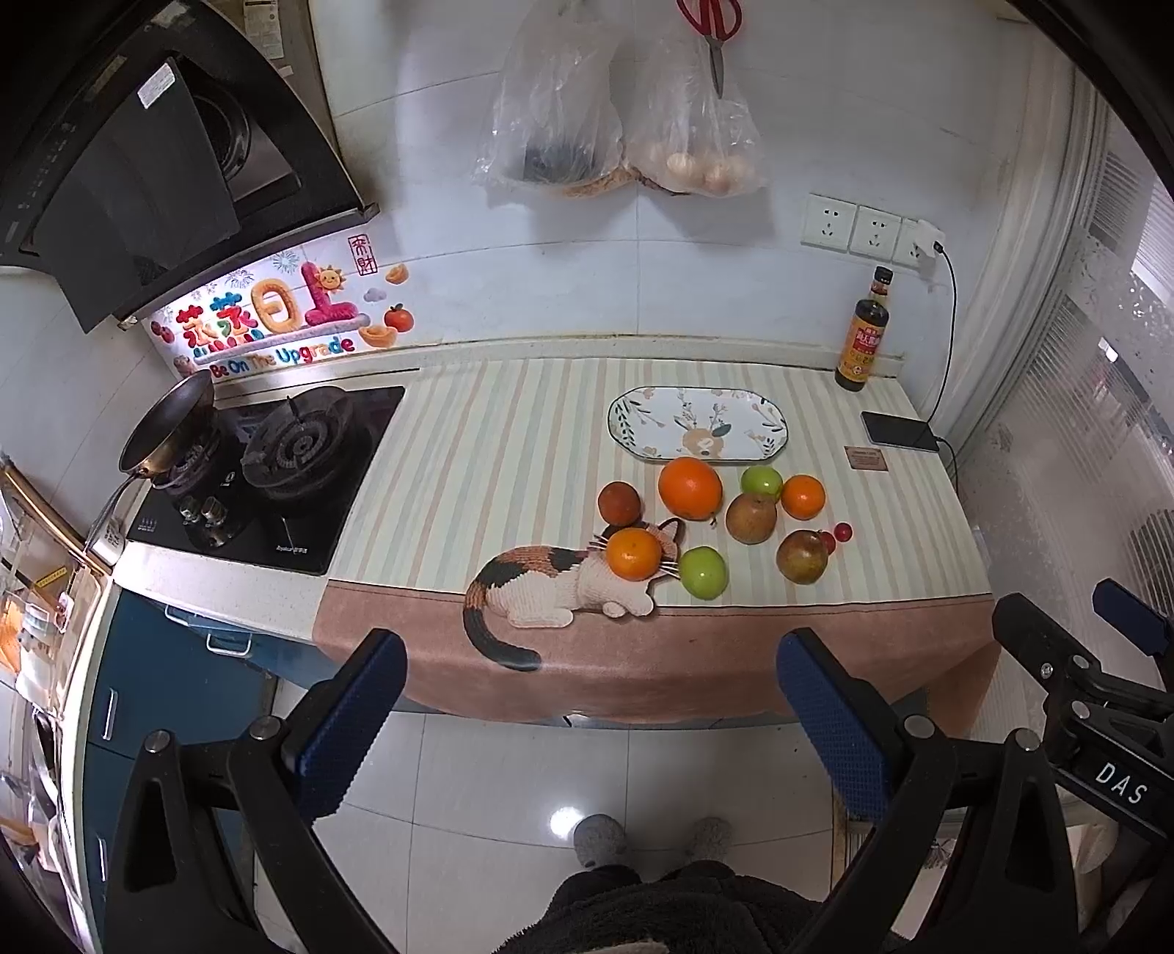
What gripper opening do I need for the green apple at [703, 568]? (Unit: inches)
I'd estimate 2.1 in.
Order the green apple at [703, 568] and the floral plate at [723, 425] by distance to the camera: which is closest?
the green apple
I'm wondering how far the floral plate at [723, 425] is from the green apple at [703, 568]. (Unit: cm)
roughly 27.3 cm
